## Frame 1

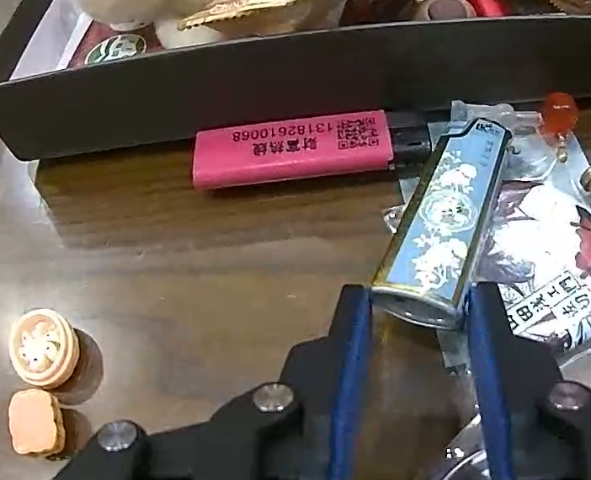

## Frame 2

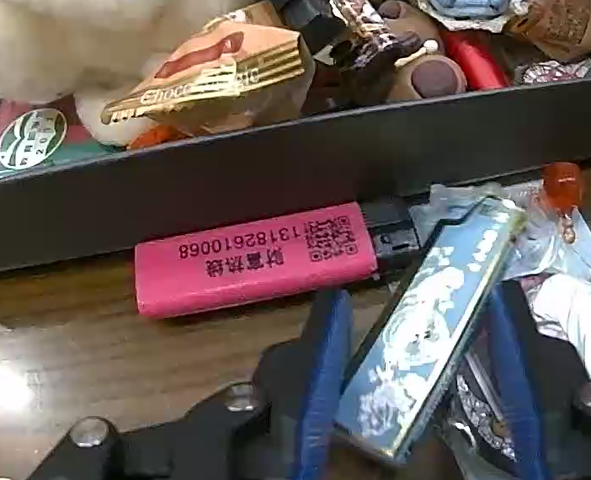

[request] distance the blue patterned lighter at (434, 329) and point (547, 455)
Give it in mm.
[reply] about 52 mm
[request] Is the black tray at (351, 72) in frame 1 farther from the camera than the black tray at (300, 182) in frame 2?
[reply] yes
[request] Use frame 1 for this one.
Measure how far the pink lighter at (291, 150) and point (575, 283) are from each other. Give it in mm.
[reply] about 96 mm
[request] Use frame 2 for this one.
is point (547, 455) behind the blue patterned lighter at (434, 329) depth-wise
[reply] no
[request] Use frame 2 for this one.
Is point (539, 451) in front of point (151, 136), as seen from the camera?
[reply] yes
